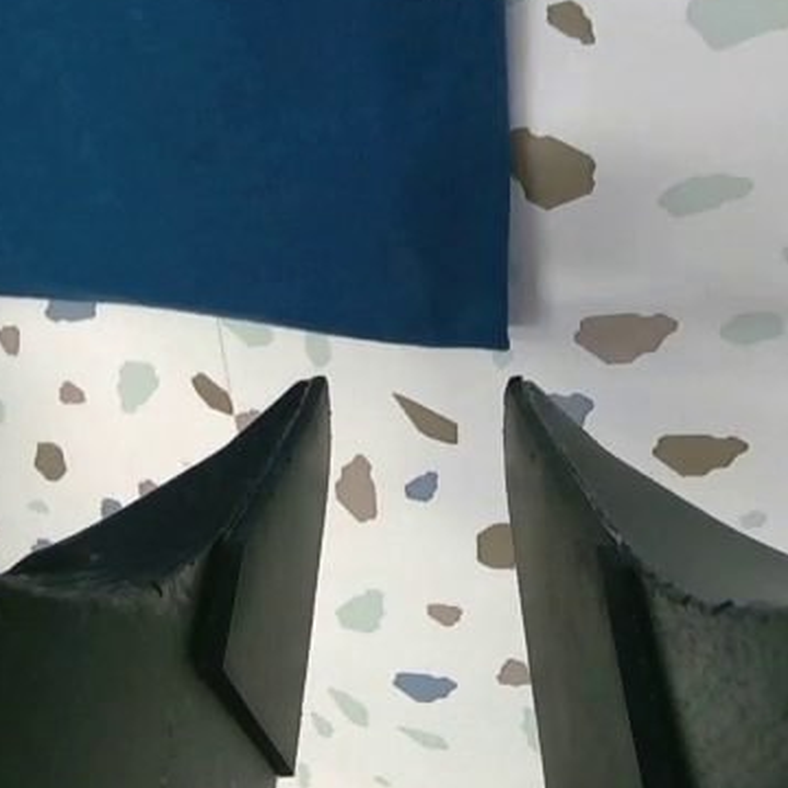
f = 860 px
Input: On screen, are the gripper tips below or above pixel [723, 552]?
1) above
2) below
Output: 1)
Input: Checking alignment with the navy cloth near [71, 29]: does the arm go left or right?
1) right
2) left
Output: 2)
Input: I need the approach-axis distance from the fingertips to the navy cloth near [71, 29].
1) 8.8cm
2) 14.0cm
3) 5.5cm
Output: 1)
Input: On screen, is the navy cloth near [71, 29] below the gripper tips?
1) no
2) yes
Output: 1)
